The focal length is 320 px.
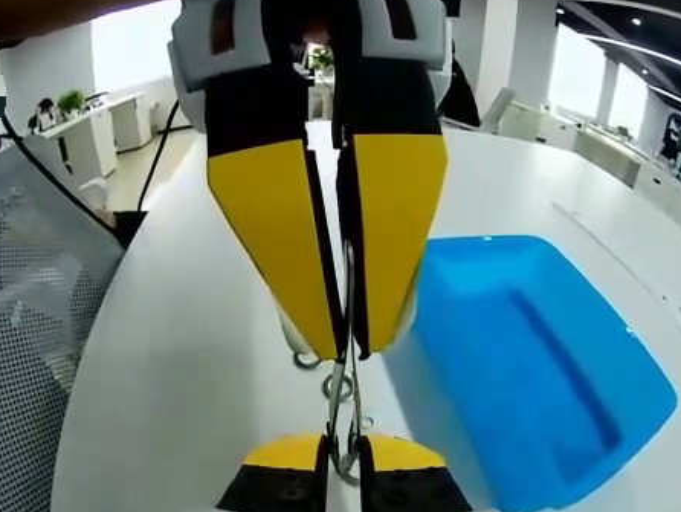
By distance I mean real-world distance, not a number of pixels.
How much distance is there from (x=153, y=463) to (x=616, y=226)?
63.9 cm

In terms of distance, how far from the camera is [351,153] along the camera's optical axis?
64 mm

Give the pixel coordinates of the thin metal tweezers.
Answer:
(342, 376)

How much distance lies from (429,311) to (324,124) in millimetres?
622

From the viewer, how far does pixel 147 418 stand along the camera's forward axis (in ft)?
0.455

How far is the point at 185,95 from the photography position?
0.066 metres

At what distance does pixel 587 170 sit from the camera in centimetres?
69.6

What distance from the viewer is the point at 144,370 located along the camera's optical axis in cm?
16.4

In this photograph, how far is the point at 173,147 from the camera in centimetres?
320.6

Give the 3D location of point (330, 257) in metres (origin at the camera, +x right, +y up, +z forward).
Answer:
(-0.002, 0.000, 0.069)

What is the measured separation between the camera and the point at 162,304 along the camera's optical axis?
21.4cm

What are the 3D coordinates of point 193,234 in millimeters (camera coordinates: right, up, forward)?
(-145, 24, 294)

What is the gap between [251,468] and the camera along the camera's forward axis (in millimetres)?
72

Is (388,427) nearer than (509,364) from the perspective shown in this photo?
Yes

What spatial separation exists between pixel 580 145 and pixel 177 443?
3.324m

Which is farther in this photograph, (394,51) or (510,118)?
(510,118)

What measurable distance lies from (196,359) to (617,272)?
43.9 cm

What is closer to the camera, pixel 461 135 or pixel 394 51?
pixel 394 51
